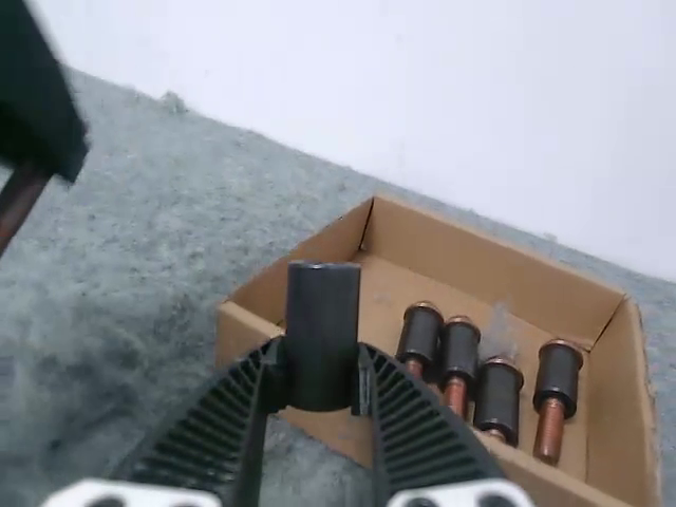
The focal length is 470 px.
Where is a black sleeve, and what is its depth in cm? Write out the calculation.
Position in the image: (322, 333)
Edges: (319, 411), (322, 263)
Size in pixels = √((322 − 319)² + (411 − 263)²) = 148 px
Real size ≈ 3.6 cm
Distance from the camera = focal length × real size ÷ size in pixels = 470 × 3.6 ÷ 148 = 11.4 cm
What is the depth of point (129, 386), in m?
0.18
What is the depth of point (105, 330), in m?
0.21
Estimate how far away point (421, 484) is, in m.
0.08
